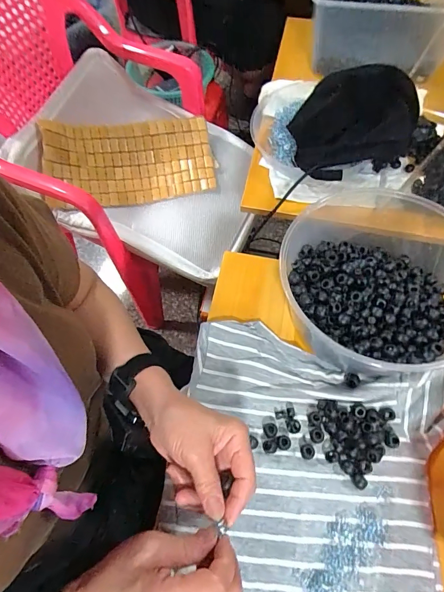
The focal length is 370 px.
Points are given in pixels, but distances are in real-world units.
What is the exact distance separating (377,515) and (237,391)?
18.7 centimetres

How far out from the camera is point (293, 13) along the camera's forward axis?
93.5 centimetres

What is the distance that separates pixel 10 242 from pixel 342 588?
16.64 inches

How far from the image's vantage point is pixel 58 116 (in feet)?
2.811

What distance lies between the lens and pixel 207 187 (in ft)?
2.735

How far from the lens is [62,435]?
279mm

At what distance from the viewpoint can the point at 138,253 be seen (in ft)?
2.528

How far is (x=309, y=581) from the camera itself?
348 millimetres

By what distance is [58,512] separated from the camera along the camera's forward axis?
0.990 feet

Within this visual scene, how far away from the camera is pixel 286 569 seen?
354mm

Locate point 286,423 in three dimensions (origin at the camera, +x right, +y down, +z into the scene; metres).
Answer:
(0.073, 0.143, 0.413)

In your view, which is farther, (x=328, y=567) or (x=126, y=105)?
(x=126, y=105)

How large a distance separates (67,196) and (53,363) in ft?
1.507

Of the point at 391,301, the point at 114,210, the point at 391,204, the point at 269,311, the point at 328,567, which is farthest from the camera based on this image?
the point at 114,210

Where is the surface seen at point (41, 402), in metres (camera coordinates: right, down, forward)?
(-0.132, 0.078, 0.268)

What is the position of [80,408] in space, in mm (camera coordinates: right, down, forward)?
(-109, 87, 284)

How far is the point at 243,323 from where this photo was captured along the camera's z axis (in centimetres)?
46.6

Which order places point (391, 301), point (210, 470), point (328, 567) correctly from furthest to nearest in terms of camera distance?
point (391, 301), point (328, 567), point (210, 470)

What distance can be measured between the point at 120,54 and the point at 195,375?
2.592 feet

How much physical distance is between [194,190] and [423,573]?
74.7cm

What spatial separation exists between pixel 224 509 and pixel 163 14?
1303 mm

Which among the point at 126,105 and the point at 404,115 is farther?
the point at 126,105

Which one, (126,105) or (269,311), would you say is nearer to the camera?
(269,311)
